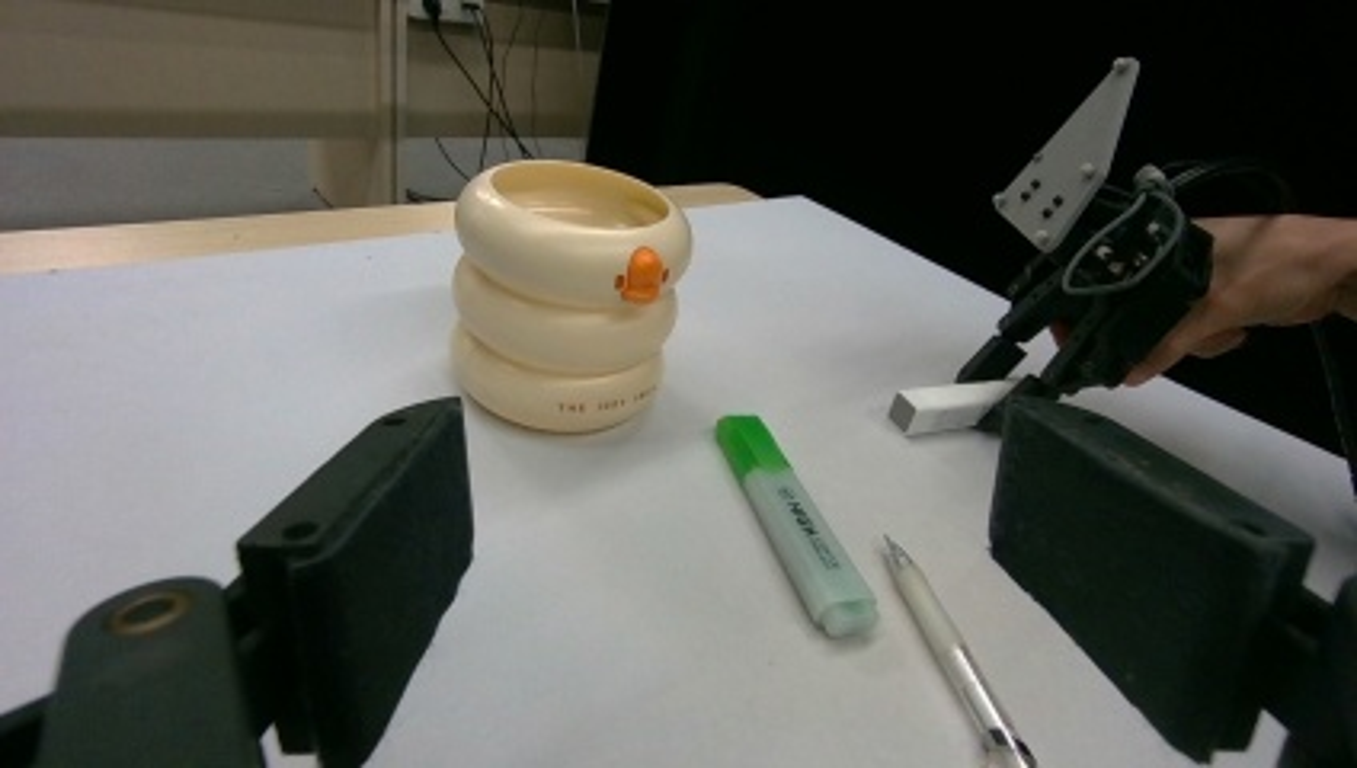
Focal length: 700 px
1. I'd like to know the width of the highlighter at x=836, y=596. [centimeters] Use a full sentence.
In reality, the highlighter at x=836, y=596 is 2.5 centimeters wide.
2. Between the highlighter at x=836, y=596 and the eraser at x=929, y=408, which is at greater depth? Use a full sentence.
Ranking the highlighter at x=836, y=596 and the eraser at x=929, y=408 by depth, the farther comes out as the eraser.
